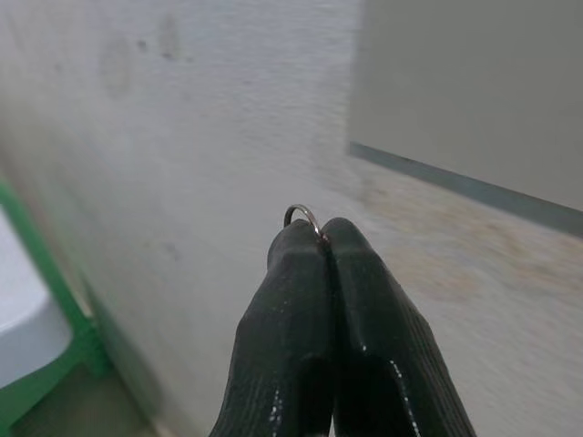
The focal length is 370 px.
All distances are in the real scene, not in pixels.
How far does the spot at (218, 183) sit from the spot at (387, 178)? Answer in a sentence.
The vector from the spot at (387, 178) to the spot at (218, 183) has a length of 13.4 cm.
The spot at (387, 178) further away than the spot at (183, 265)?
No.
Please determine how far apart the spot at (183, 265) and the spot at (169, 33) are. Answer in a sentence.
The distance of the spot at (183, 265) from the spot at (169, 33) is about 20.6 cm.
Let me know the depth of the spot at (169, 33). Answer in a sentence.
From the lens, the spot at (169, 33) is about 22.7 cm away.
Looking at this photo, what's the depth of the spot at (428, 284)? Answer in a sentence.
The z-distance from the camera to the spot at (428, 284) is 15.2 cm.
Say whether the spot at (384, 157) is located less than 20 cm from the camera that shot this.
Yes.
